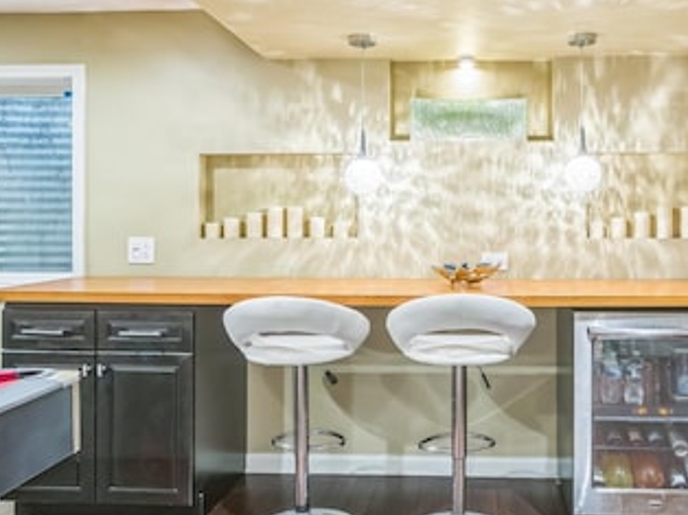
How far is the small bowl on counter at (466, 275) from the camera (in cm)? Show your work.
Opposite edges: (434, 269), (499, 269)
Actual size ≈ 28.6 cm
Apparent size = 499 - 434 = 65 px
Focal length ≈ 670 px
Distance from the camera = focal length · actual size / apparent size = 670 · 28.6 / 65 = 294.8 cm
